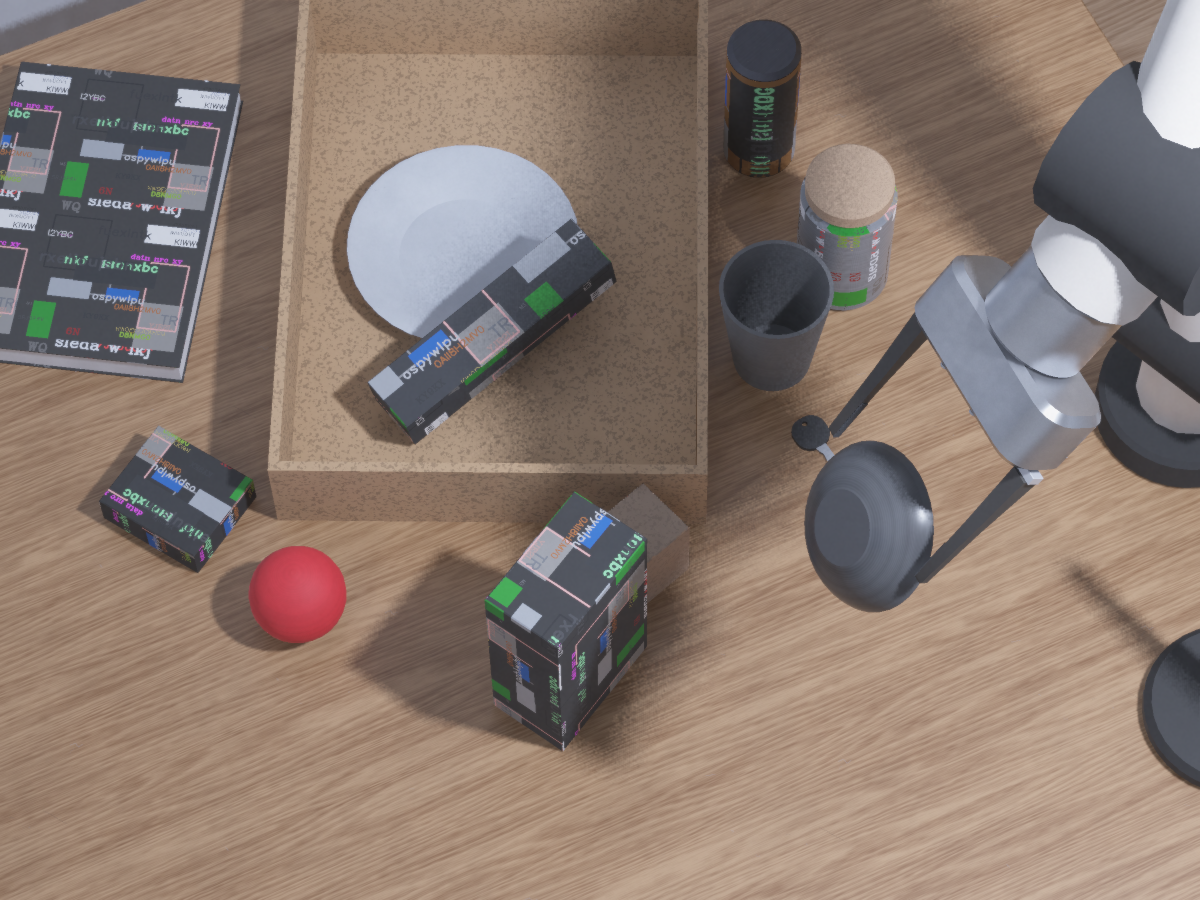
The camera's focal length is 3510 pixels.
(1) Depth to the bowl seen at (869, 526), please. A rough figure will do.
Solution: around 7ft
(2) Does the box seen at (568, 620) or the spot at (432, 114) sit farther from the camera?
Solution: the spot at (432, 114)
(3) What's the z-distance of the can seen at (761, 98) from the camera? A rough figure will do.
Solution: around 8ft
